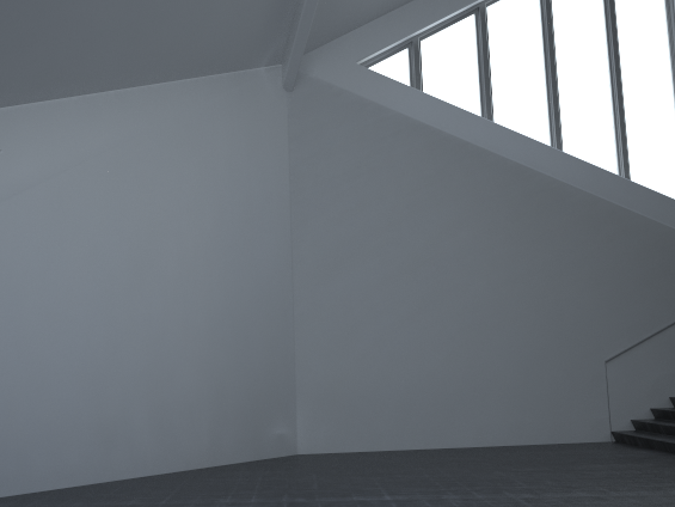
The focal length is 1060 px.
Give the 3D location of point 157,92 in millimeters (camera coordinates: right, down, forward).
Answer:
(-2390, -2129, 13822)

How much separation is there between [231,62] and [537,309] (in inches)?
254

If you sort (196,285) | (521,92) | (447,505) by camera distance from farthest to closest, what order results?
(521,92) → (196,285) → (447,505)

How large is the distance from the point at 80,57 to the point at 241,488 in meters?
5.21

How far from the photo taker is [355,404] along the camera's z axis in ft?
53.8

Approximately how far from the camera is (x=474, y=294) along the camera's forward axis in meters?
17.2

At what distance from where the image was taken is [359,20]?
55.8 feet

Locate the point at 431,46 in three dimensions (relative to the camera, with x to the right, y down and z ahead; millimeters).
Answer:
(1621, -3566, 18208)

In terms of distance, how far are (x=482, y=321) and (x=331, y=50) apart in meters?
4.94

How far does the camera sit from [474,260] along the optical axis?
1731cm

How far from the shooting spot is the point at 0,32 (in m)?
10.6

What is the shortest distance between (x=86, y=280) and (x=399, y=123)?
6764 millimetres

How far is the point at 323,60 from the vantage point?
1687 centimetres

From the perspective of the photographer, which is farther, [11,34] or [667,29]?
[667,29]

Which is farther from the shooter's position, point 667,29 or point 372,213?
point 667,29

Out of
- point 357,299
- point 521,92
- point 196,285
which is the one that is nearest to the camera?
point 196,285

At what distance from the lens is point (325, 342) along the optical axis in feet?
53.6

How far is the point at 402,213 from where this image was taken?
1700 centimetres

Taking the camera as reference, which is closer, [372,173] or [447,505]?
[447,505]

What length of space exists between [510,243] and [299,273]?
3.64 metres

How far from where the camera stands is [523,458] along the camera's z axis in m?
14.7

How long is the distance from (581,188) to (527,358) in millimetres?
3030

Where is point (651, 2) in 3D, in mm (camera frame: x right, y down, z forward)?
(5762, -4613, 19743)
